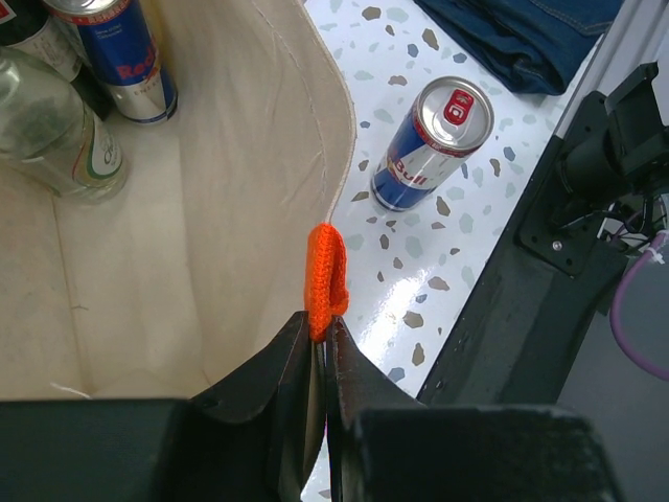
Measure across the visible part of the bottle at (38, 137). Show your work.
Real span ≈ 5.7 cm
Edge pixels: (9, 163), (81, 100)
Span in the image = √((81 - 9)² + (163 - 100)²) = 96 px
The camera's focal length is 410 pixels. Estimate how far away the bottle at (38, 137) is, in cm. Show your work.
Depth = focal length × real span / span in the image = 410 × 5.7 / 96 = 24.3 cm
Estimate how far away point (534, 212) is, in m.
0.39
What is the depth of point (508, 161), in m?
0.41
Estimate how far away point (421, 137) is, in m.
0.26
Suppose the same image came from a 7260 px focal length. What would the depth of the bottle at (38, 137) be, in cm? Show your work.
Depth = focal length × real span / span in the image = 7260 × 5.7 / 96 = 431.1 cm
